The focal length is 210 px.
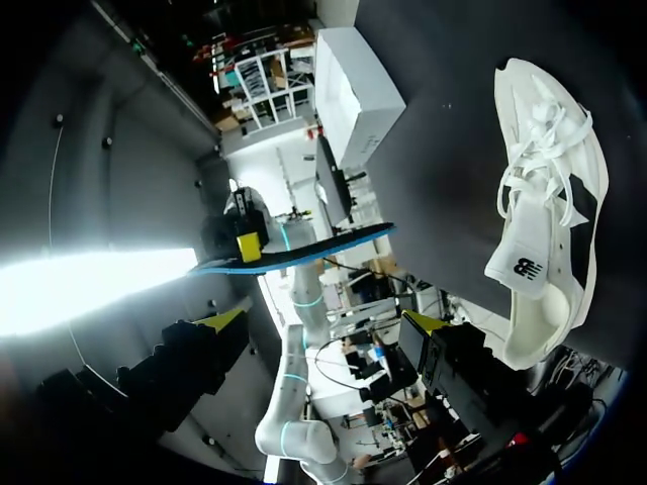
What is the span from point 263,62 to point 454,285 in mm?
3916

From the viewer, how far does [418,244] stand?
53.2 cm

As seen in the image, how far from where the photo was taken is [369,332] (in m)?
2.11

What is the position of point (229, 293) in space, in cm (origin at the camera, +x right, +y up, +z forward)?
(-218.6, -126.2, 446.6)

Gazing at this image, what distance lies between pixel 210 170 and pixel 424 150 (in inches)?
209.22

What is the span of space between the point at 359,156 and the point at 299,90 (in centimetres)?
439.4

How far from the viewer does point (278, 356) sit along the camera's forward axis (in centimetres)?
480.5

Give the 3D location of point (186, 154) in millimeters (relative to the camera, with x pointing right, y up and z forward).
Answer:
(-3129, 1907, 3821)

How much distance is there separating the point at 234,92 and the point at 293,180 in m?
2.38

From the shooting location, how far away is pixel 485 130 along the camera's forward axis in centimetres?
19.6

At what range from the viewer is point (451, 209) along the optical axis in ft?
1.13

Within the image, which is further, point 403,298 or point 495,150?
point 403,298

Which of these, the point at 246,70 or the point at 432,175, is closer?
the point at 432,175

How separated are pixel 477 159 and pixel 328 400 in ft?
20.73

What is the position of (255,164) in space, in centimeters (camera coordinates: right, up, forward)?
(-163.5, 173.9, 461.2)

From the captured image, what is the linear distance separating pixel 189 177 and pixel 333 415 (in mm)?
7280

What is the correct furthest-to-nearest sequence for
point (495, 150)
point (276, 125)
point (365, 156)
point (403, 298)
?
1. point (276, 125)
2. point (403, 298)
3. point (365, 156)
4. point (495, 150)

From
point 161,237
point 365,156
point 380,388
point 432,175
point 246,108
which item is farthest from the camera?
point 246,108

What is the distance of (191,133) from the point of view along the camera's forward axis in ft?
11.06

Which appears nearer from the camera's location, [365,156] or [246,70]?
[365,156]

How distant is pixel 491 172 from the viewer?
0.709 feet

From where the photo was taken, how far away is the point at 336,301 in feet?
15.08

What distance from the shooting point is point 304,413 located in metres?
4.03
